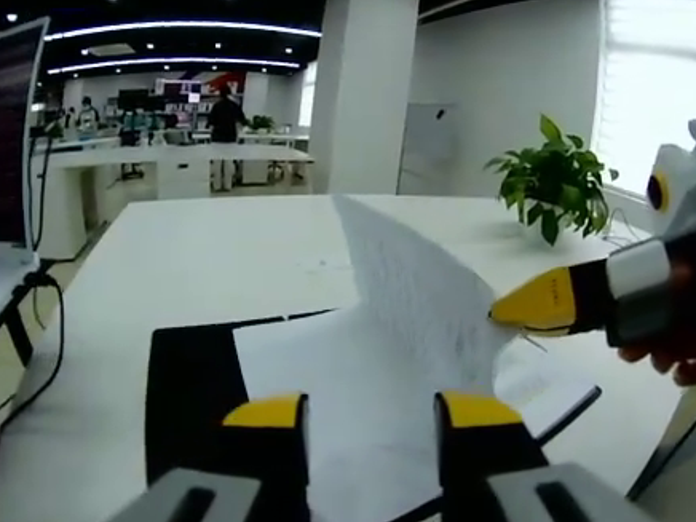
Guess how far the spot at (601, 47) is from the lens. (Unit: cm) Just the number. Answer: 163.6
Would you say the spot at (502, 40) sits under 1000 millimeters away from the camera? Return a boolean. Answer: False
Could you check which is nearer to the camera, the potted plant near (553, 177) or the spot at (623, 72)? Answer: potted plant near (553, 177)
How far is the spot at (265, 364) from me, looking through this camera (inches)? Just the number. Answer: 14.2
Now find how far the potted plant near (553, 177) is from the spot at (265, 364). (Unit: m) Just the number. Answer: 0.876
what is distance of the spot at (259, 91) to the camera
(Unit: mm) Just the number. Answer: 6172
